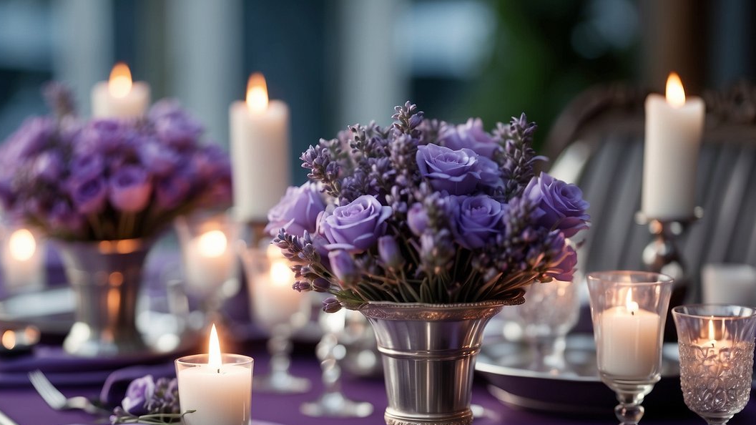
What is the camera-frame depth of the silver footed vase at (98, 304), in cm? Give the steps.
Edge pixels: (104, 241), (104, 356)
Real size across the line of sight ≈ 18.4 cm
Apparent size = 356 - 241 = 115 px
Focal length ≈ 1130 px
Depth = focal length × real size / apparent size = 1130 × 18.4 / 115 = 180.8 cm
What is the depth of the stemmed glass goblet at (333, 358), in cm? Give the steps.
Edge pixels: (339, 308), (339, 417)
Real size across the line of sight ≈ 14.8 cm
Apparent size = 417 - 308 = 109 px
Depth = focal length × real size / apparent size = 1130 × 14.8 / 109 = 153.4 cm
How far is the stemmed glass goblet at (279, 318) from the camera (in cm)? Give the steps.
Edge pixels: (272, 243), (287, 392)
Real size across the line of sight ≈ 21.9 cm
Apparent size = √((287 - 272)² + (392 - 243)²) = 150 px
Depth = focal length × real size / apparent size = 1130 × 21.9 / 150 = 165.0 cm
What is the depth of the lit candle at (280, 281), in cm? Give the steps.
Edge pixels: (272, 243), (272, 329)
Real size across the line of sight ≈ 12.4 cm
Apparent size = 329 - 243 = 86 px
Depth = focal length × real size / apparent size = 1130 × 12.4 / 86 = 162.9 cm
